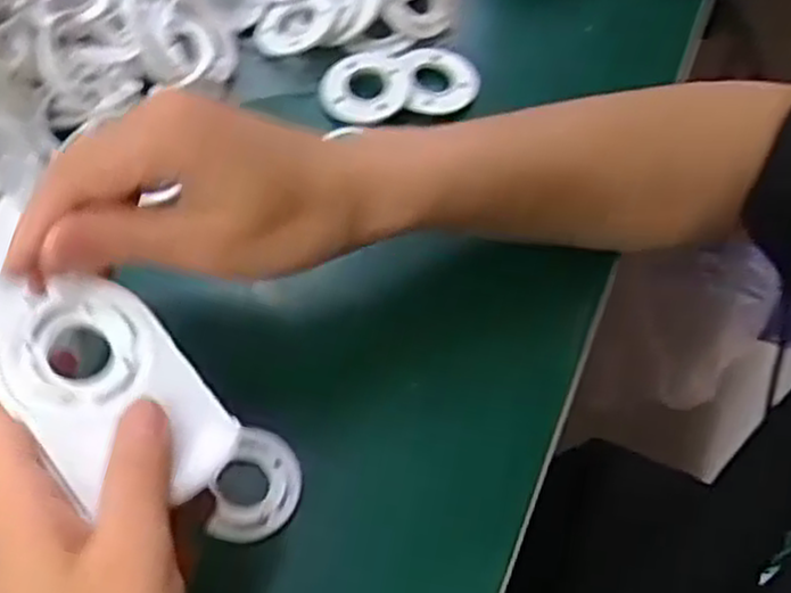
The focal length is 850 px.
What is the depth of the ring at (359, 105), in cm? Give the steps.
Endpoints: (318, 89), (409, 89)
Actual span ~ 4.7 cm
Span in the image = 409 - 318 = 91 px
Depth = focal length * actual span / span in the image = 850 * 4.7 / 91 = 43.9 cm
